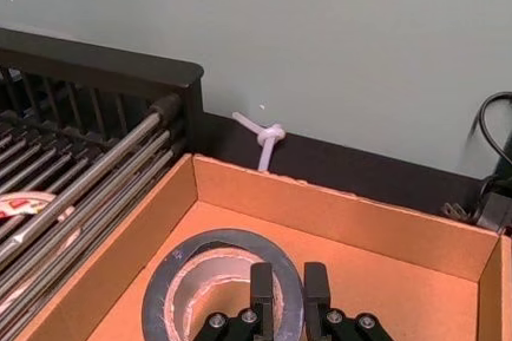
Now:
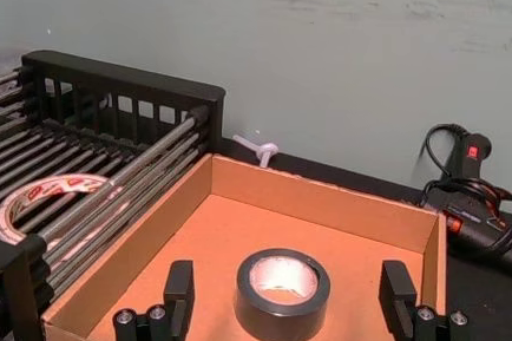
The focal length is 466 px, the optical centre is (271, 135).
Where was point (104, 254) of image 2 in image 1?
[22, 332]
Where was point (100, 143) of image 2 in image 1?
[65, 139]
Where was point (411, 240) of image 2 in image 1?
[460, 264]
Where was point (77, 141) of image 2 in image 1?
[38, 138]
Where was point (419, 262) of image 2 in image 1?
[472, 295]
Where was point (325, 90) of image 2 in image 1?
[341, 54]
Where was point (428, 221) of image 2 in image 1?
[485, 243]
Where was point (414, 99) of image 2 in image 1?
[462, 62]
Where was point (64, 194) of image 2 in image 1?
[8, 218]
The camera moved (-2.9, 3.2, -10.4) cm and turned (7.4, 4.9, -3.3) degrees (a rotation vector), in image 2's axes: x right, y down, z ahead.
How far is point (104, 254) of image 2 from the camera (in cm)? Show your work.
In image 1: (22, 332)
Lens distortion: small
Corrected for the turn = (22, 332) rotated by (-7.4, -4.9, 3.3) degrees = (-66, 403)
Shift in x = -66 - 104 = -170 px
Pixels from centre = -66 - 271 = -337 px
Depth = (focal length * move right - pixels from centre * move ahead) / shift = (466 * (-2.9) - (-337) * (-10.4)) / (-170) = (-1351.4 - 3504.8) / (-170) = -4856.2 / (-170) = 28.6 cm
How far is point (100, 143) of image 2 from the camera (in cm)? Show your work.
In image 1: (65, 139)
Lens distortion: small
Corrected for the turn = (65, 139) rotated by (-7.4, -4.9, 3.3) degrees = (12, 187)
Shift in x = 12 - 100 = -88 px
Pixels from centre = 12 - 271 = -259 px
Depth = (focal length * move right - pixels from centre * move ahead) / shift = (466 * (-2.9) - (-259) * (-10.4)) / (-88) = (-1351.4 - 2693.6) / (-88) = -4045 / (-88) = 46.0 cm
